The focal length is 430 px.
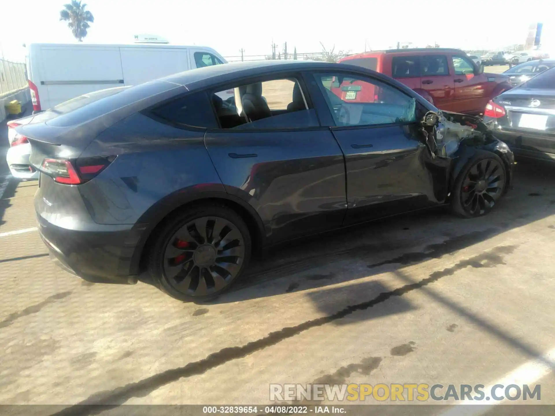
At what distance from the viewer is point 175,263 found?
2.98m

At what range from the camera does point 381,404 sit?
7.36 feet

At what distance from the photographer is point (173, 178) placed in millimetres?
2785

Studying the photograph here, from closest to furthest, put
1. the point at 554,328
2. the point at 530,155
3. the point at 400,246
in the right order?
1. the point at 554,328
2. the point at 400,246
3. the point at 530,155

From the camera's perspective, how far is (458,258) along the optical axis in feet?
12.3

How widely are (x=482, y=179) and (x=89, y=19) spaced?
211 ft

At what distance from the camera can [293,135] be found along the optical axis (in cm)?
329

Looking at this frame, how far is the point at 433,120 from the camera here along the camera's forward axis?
3.94 m

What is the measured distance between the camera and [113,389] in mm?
2363

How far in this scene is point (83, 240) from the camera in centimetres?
270

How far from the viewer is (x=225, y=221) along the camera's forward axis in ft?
10.1

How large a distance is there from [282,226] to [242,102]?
100 centimetres

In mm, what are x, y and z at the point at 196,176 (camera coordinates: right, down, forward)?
(-530, -207, 2852)

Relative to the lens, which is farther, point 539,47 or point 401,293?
point 539,47

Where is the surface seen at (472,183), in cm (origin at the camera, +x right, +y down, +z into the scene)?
(199, -26, 443)

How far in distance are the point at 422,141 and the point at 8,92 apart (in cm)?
1722

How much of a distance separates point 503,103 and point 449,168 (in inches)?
86.5

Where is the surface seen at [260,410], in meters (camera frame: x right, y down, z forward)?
(-0.09, 1.04, 2.22)

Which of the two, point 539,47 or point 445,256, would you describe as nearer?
point 445,256

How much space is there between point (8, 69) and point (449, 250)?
19.1m

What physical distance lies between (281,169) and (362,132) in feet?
2.86

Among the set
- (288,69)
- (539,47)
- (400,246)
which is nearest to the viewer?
(288,69)
